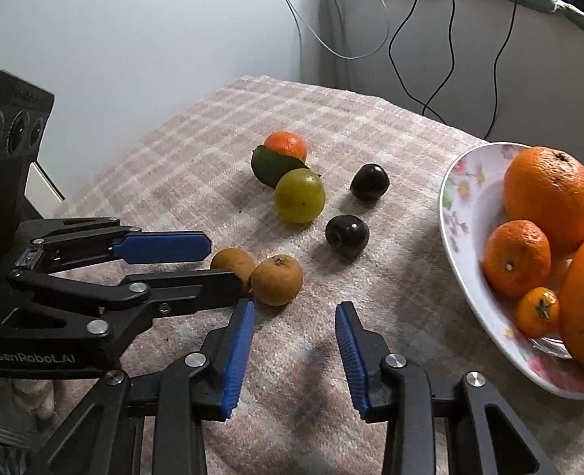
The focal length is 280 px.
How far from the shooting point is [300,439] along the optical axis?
0.325 ft

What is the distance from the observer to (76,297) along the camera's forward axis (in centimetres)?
7.6

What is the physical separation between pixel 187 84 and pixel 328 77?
0.368 m

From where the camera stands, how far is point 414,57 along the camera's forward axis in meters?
0.408

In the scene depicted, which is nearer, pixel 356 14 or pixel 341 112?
pixel 341 112

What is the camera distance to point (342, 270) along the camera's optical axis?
0.157m

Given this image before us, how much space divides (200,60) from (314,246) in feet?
1.252

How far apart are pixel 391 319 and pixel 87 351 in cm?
13.5

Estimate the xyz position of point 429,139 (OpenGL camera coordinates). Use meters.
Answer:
(0.128, 0.091, -0.222)

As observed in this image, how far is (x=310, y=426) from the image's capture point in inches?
4.07

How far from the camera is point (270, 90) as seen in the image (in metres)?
0.336

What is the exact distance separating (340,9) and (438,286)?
2.001ft

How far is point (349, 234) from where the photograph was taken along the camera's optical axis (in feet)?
0.492

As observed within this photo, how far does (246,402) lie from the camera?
0.114 m

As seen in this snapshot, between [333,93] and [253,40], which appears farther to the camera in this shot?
[253,40]

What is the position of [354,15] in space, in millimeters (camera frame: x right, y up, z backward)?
(133, 470, -434)

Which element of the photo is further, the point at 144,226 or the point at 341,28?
the point at 341,28

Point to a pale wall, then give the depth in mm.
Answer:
[133,36], 259 mm
